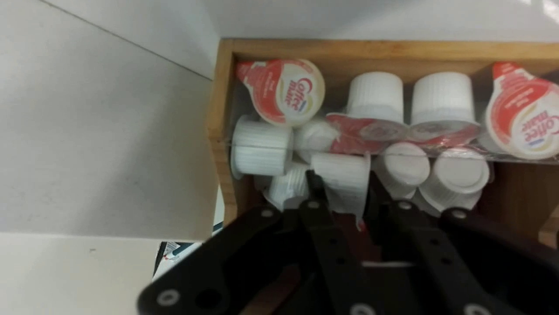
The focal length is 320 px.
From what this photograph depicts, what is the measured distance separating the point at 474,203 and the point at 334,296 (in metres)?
0.15

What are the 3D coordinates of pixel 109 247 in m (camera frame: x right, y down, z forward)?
(-0.090, 0.046, 0.167)

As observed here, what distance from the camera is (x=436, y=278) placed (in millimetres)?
80

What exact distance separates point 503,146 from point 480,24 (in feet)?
0.17

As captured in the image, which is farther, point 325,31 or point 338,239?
point 325,31

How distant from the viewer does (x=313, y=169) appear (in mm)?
162

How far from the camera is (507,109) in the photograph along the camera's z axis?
0.457 ft

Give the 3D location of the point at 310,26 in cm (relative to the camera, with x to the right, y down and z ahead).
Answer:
(1.2, -5.9, 14.4)

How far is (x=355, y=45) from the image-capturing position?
144mm

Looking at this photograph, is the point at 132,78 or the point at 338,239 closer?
the point at 338,239

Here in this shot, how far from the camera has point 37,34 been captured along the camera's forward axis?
13.6 centimetres

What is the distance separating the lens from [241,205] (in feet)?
0.58

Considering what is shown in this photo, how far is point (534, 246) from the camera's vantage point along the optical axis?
0.10 metres

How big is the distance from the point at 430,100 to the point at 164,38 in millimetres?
134

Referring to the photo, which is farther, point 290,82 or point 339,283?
point 290,82

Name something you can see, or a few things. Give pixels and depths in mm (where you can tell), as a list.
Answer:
- wooden stand [371, 49]: 142 mm
- clear panel [502, 157]

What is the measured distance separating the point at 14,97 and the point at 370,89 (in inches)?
5.90

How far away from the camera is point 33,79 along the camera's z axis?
13.3 centimetres
